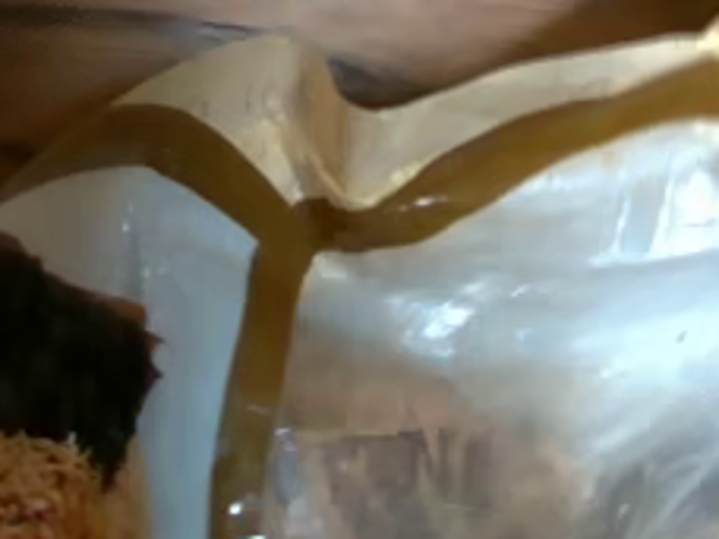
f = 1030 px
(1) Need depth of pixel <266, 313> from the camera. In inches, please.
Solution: Around 3.8 inches.
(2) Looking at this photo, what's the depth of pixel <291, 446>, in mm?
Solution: Its depth is about 101 millimetres.
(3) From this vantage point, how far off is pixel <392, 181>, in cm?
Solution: I'd say 10.4 centimetres.
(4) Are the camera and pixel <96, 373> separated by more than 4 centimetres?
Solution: Yes.
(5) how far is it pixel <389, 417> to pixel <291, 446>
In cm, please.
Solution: Straight line: 1.1 centimetres.
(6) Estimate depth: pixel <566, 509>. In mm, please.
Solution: The depth is 112 millimetres.
